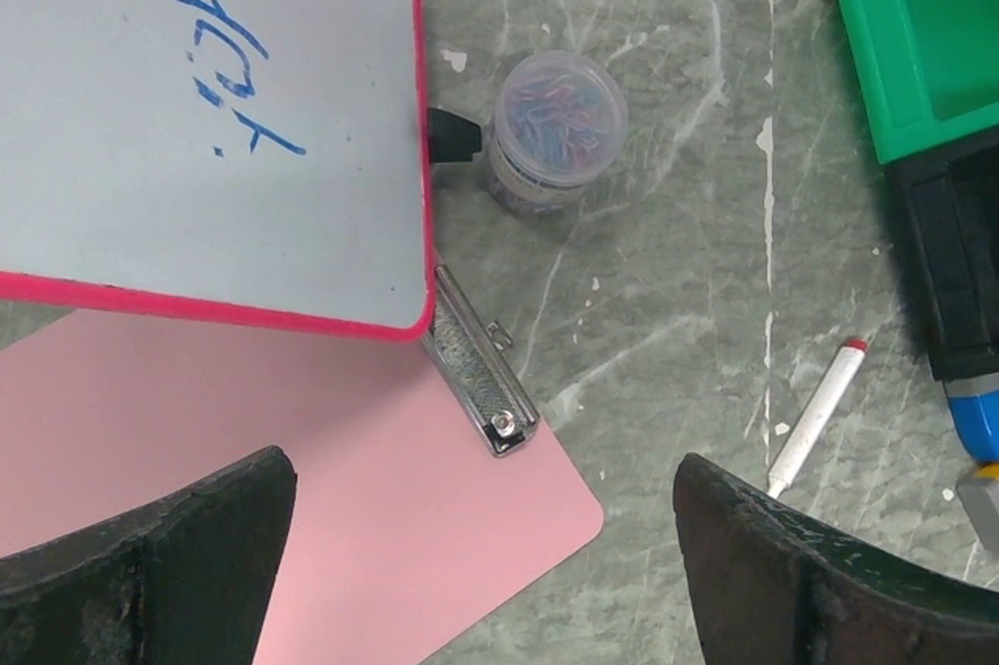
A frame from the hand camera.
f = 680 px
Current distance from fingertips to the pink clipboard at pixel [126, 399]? About 22.3 centimetres straight-line.
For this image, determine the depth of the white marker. About 36.5 centimetres from the camera.
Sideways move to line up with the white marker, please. Approximately 17.7 centimetres right.
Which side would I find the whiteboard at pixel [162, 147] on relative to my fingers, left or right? Looks like left.
